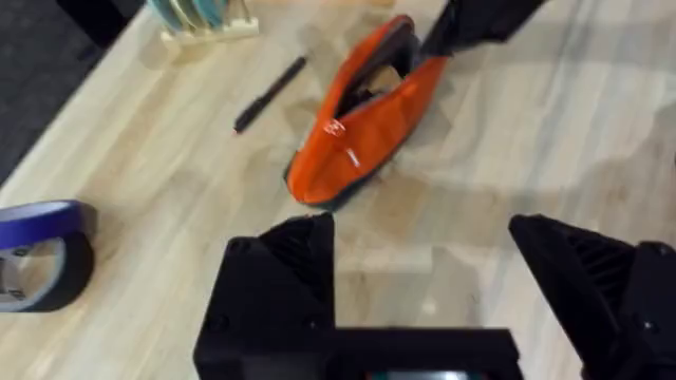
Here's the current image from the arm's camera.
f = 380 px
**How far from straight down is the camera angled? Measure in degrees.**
18

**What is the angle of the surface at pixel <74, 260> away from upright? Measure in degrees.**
1

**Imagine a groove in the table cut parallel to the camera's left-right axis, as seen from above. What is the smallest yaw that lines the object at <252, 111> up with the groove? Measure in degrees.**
51

